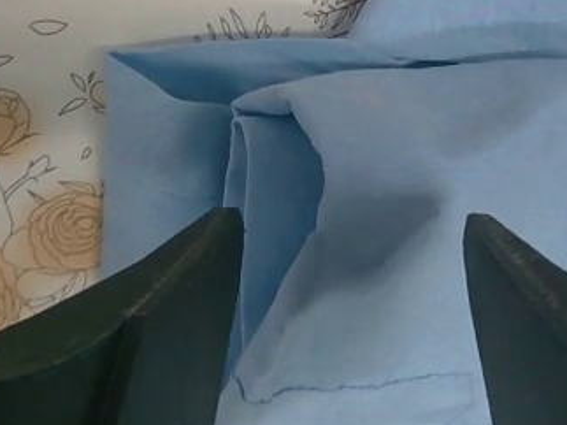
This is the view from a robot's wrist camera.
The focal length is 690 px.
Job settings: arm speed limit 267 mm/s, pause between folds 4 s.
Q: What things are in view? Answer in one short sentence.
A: A folded blue cloth item, a pale flower-printed surface and two dark gripper fingers are in view.
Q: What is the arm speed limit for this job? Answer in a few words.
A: 267 mm/s
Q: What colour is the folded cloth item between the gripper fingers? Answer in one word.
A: Blue
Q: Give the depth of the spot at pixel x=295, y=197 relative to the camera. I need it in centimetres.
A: 18.9cm
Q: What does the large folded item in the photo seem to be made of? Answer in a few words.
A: Woven fabric
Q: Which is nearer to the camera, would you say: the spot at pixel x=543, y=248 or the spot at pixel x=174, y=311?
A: the spot at pixel x=174, y=311
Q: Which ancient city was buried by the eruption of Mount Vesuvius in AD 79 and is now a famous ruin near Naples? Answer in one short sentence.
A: The ancient city was Pompeii.
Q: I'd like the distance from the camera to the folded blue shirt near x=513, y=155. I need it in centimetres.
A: 19.3cm
